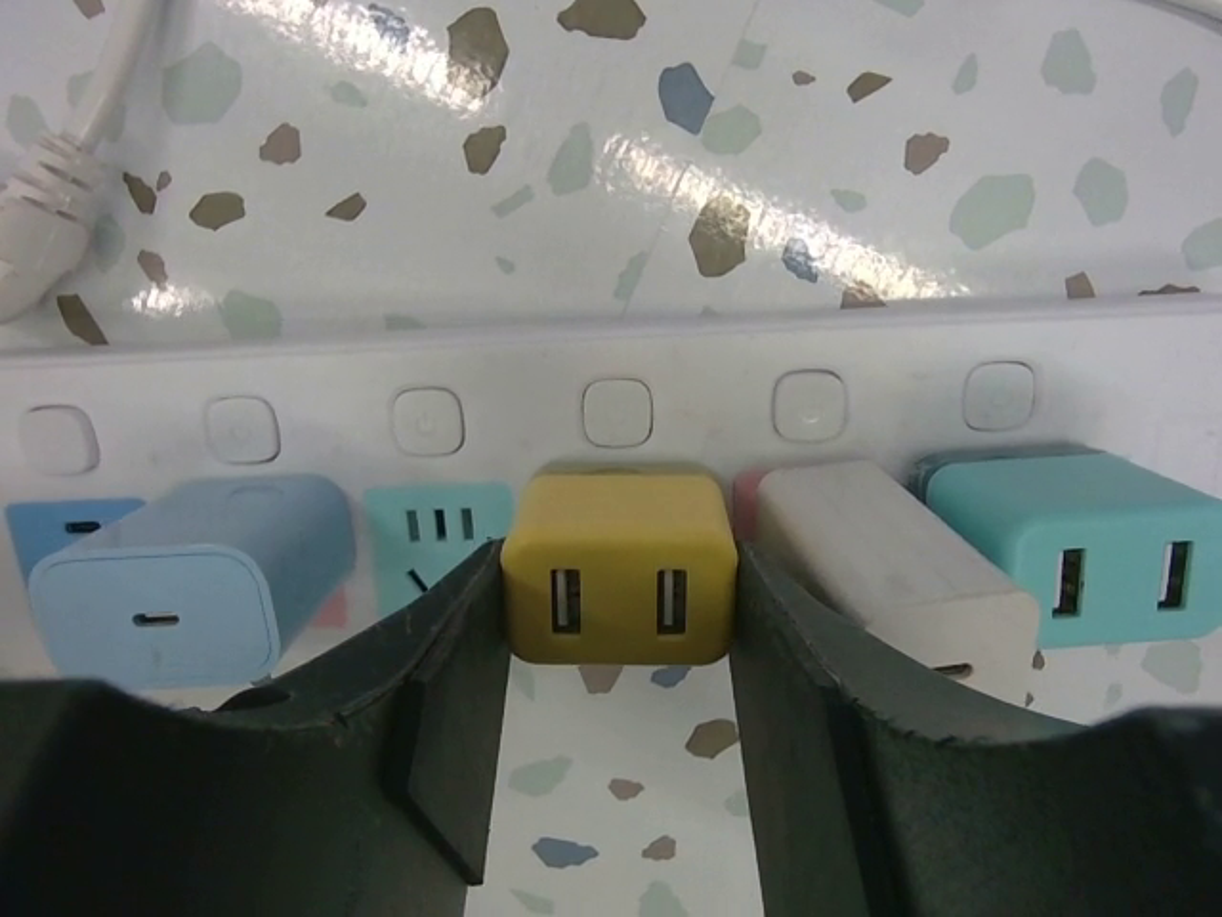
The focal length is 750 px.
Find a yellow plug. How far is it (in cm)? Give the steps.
Position in the image: (615, 516)
Edge pixels: (501, 564), (735, 568)
Span in the image = √((735 - 501)² + (568 - 564)²) = 234 px
Physical span ≈ 4.0 cm
Depth = focal length × physical span / span in the image = 750 × 4.0 / 234 = 12.8 cm
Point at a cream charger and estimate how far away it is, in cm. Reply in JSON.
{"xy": [886, 574], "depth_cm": 12.3}
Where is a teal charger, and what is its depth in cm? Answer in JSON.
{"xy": [1081, 545], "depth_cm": 12.5}
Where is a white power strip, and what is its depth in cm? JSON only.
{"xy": [611, 383], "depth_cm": 16.1}
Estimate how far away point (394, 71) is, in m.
0.174
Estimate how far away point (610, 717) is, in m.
0.218
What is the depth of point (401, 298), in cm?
18.8
